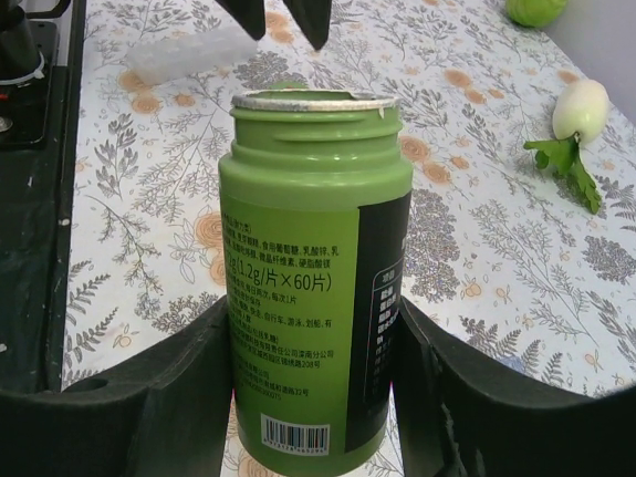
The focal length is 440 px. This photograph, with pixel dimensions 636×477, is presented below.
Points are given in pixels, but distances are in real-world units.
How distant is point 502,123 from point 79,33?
513 millimetres

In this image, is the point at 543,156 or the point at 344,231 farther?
the point at 543,156

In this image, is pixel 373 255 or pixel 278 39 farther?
pixel 278 39

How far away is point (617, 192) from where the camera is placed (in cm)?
50.6

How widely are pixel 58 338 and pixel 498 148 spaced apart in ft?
1.567

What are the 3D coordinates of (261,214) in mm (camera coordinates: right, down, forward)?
(-12, -5, 95)

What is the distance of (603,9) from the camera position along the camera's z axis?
2.140 feet

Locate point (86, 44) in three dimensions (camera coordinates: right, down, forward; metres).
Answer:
(-0.256, -0.215, 0.483)

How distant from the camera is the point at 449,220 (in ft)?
1.392

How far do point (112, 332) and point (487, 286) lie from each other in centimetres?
30.6

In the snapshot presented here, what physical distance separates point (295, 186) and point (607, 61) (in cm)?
75.7

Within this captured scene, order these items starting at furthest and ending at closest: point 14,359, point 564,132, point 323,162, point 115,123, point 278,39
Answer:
point 278,39 → point 564,132 → point 115,123 → point 14,359 → point 323,162

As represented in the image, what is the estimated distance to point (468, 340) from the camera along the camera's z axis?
34.7 centimetres

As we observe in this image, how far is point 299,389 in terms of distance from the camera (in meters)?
0.109

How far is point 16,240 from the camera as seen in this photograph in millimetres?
329

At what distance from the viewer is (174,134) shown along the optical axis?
16.71 inches

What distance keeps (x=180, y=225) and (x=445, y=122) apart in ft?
1.102

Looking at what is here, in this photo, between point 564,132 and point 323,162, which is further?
point 564,132

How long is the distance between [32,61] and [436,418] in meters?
0.485

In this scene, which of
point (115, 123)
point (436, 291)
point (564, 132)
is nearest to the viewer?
point (436, 291)

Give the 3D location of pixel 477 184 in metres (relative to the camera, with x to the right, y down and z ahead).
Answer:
(0.171, -0.058, 0.466)

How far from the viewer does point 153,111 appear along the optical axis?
0.438 metres

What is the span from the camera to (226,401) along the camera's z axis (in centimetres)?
12.3
